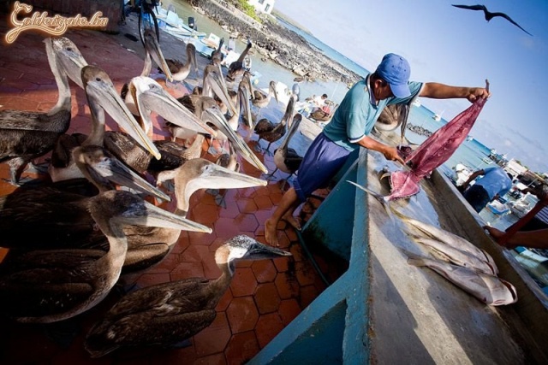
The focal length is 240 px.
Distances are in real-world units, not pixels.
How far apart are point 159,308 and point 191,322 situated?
0.29 m

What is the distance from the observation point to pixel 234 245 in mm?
2250

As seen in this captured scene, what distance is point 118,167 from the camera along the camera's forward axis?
245 centimetres

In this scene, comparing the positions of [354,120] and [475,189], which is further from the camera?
[475,189]

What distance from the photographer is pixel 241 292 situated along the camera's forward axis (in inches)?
114

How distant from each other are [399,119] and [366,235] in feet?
14.8

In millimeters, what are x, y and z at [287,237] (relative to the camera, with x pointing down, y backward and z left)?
(922, -4031, -223)

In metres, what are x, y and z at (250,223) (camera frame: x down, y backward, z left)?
(0.68, -3.96, 0.39)

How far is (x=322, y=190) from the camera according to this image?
20.2 ft

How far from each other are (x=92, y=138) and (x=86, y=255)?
1.61 m

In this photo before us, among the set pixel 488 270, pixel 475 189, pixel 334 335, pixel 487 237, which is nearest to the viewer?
pixel 334 335

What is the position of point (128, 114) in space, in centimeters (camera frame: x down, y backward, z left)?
(-82, -288, 175)

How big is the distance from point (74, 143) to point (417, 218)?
167 inches

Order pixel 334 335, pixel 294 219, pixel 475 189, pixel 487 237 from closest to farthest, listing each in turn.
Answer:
1. pixel 334 335
2. pixel 487 237
3. pixel 294 219
4. pixel 475 189

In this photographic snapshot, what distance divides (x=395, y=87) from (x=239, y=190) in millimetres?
2955

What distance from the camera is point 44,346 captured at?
1.95m

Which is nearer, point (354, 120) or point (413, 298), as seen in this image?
point (413, 298)

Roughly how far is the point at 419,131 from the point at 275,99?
116ft

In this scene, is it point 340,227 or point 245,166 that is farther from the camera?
point 245,166

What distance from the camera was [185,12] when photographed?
68.4ft

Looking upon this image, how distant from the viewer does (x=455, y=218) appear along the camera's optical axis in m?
3.83

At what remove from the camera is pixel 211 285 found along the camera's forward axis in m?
2.27

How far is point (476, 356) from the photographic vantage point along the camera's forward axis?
1.52 m
